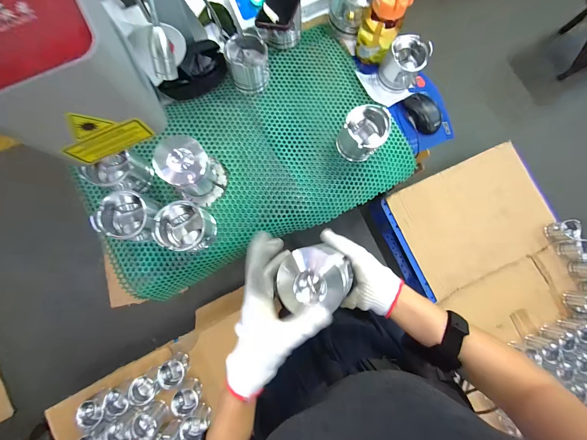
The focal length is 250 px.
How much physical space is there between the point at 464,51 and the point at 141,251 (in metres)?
1.983

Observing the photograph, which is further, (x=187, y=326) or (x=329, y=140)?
(x=187, y=326)

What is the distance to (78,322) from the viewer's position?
134.8 centimetres

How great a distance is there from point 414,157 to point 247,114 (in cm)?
42.2

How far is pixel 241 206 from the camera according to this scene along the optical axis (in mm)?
554

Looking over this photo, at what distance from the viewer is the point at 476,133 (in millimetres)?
1495

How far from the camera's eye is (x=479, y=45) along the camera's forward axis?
145.8 centimetres

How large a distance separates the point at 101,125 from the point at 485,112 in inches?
72.91

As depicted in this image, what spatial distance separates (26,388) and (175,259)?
146.2 cm

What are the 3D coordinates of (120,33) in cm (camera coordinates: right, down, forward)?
(-16.2, -17.4, 23.3)

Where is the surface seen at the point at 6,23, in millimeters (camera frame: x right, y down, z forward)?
(-181, -124, 158)

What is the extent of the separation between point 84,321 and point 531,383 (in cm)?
180.2

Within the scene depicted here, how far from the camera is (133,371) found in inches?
38.77

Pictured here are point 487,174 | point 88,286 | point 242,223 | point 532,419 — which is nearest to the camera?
point 532,419

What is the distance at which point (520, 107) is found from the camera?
130.6 centimetres

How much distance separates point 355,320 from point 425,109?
53.5 cm

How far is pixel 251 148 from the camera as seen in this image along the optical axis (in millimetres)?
575

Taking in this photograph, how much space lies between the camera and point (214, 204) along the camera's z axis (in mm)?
550

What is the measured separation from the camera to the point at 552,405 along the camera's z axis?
25.2 centimetres

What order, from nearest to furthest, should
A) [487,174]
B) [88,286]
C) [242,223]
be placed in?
1. [242,223]
2. [487,174]
3. [88,286]

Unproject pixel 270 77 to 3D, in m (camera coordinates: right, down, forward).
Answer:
(-0.055, -0.346, 0.606)

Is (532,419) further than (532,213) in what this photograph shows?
No

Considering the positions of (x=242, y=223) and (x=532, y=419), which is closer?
(x=532, y=419)
